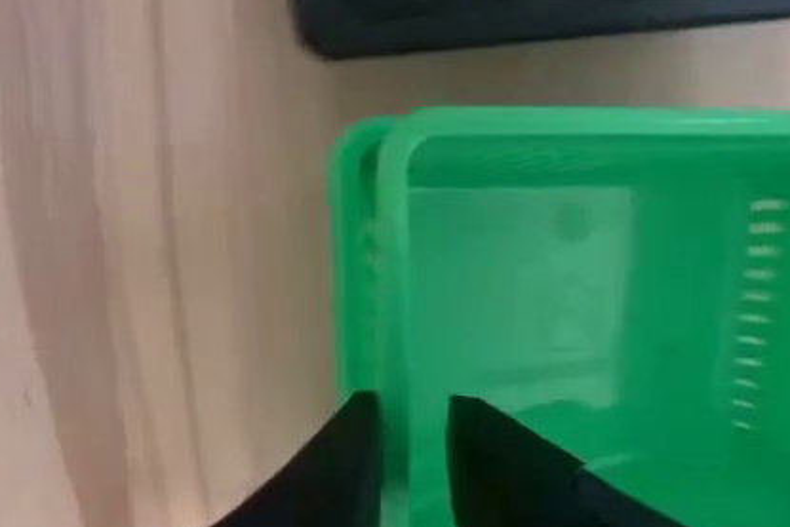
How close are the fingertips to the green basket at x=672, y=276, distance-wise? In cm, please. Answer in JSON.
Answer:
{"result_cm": 14.6}
